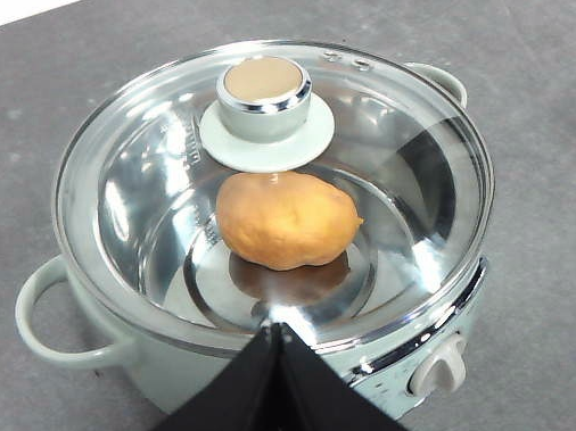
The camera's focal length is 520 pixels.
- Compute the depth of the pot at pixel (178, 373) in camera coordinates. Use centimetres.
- 25.0 cm
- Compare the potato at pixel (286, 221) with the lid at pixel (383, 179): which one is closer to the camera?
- the potato
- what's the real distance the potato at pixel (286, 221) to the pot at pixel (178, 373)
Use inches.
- 4.4 in
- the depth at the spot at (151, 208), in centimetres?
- 34.9 cm
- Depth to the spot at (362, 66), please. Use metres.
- 0.346 m
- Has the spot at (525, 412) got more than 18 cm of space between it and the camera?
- yes
